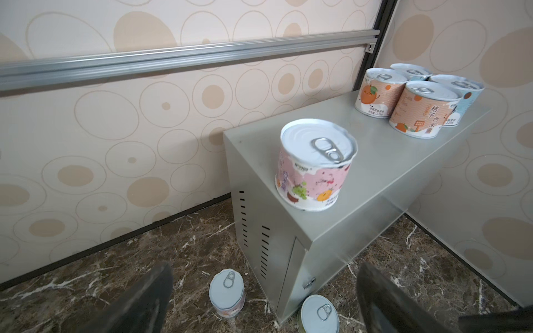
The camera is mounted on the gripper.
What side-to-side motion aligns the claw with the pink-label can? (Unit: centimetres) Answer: Right 4.5 centimetres.
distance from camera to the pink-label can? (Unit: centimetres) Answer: 16.0 centimetres.
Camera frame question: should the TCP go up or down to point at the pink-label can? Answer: Up.
